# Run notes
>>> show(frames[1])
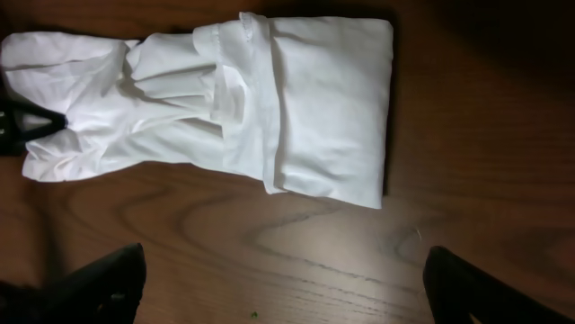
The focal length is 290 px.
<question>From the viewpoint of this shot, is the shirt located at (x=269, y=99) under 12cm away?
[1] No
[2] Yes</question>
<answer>[1]</answer>
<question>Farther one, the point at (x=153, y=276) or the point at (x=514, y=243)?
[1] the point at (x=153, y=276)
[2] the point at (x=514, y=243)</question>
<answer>[1]</answer>
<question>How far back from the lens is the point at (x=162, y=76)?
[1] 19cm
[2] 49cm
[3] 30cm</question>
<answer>[3]</answer>
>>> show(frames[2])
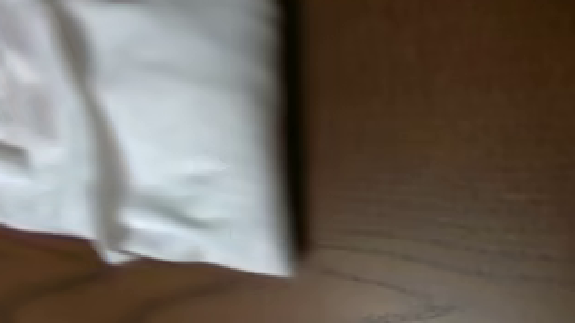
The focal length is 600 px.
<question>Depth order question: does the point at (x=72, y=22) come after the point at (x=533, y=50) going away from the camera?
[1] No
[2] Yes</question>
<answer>[2]</answer>
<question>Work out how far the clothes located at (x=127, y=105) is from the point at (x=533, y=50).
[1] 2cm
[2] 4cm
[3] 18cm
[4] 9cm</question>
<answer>[3]</answer>
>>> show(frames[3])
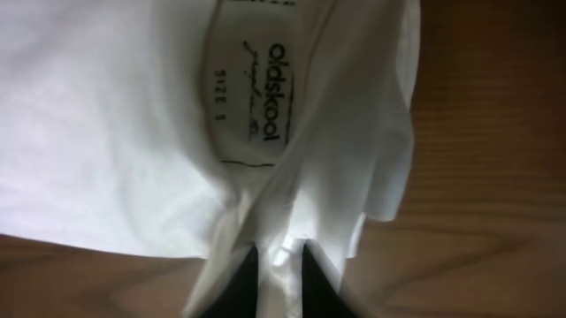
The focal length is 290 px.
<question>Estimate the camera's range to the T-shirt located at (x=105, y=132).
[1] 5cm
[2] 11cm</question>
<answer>[2]</answer>
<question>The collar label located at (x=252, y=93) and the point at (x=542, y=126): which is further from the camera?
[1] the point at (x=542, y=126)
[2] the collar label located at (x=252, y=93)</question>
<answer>[1]</answer>
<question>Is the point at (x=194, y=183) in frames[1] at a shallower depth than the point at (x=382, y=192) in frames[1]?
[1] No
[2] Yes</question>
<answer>[1]</answer>
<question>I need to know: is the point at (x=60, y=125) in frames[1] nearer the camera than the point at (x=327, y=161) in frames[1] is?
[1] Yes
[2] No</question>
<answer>[2]</answer>
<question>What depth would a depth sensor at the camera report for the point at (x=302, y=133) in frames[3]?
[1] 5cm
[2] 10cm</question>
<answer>[2]</answer>
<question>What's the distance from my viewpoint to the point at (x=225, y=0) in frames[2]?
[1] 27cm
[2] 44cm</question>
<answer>[1]</answer>
